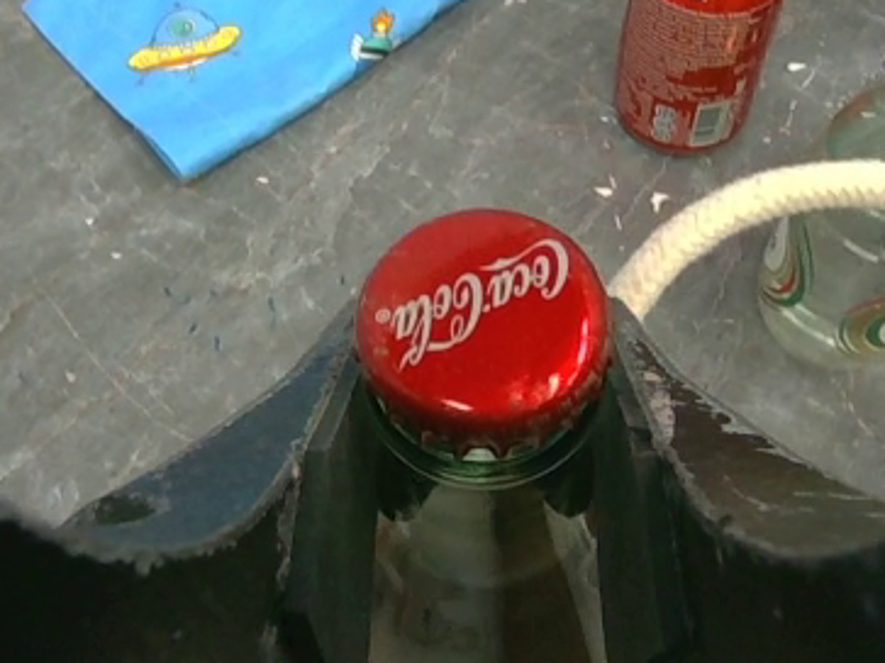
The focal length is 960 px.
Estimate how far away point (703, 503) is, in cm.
7.3
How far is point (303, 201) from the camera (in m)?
0.439
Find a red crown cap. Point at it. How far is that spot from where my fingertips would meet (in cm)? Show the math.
Where the fingertips would meet: at (489, 318), depth ≈ 14.9 cm
Red crown cap: at (483, 325), depth ≈ 10.0 cm
Forward = object depth - fingertip depth = 10.0 - 14.9 = -4.9 cm
Right of the fingertips ≈ 0.0 cm
Down from the fingertips ≈ -0.6 cm
Straight-line distance = √(forward² + right² + down²) = √((-4.9)² + 0.0² + (-0.6)²) = 4.9 cm
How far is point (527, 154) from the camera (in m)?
0.453
